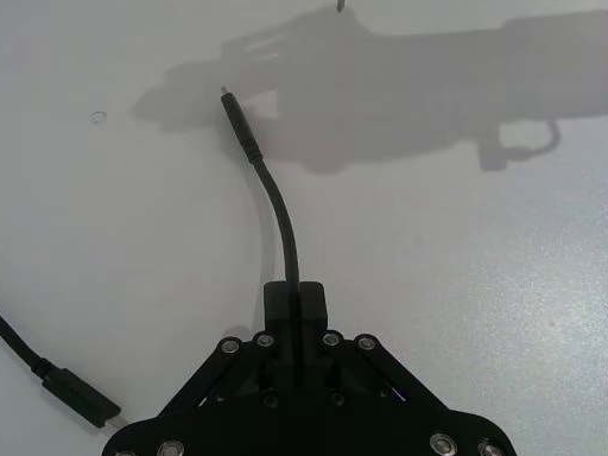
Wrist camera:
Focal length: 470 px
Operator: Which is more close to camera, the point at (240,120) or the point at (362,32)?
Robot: the point at (240,120)
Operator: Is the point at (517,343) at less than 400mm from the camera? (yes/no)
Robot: yes
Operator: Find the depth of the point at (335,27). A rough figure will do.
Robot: roughly 249mm
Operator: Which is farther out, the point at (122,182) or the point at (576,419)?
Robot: the point at (122,182)
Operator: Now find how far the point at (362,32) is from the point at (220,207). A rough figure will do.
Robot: roughly 122mm
